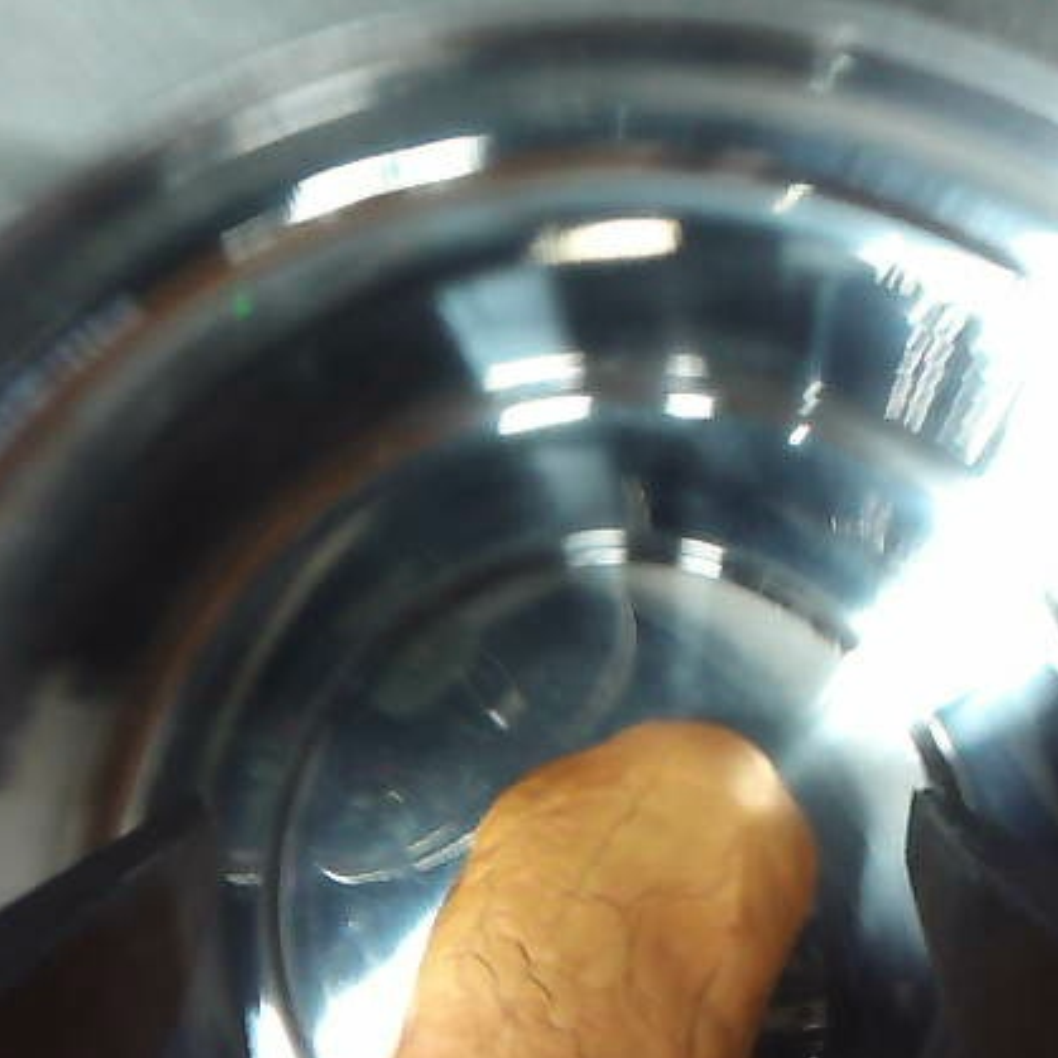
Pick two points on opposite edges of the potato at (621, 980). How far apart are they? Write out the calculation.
Real size ≈ 4.5 cm
Edge pixels: (443, 910), (753, 1033)
Apparent size = √((753 - 443)² + (1033 - 910)²) = 334 px
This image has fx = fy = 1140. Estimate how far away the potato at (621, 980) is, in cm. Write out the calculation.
Depth = focal length × real size / apparent size = 1140 × 4.5 / 334 = 15.4 cm
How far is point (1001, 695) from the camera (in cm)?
19.5
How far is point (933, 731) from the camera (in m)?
0.210
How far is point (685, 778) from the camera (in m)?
0.163
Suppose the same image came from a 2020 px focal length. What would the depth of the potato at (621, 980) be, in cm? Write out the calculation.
Depth = focal length × real size / apparent size = 2020 × 4.5 / 334 = 27.2 cm
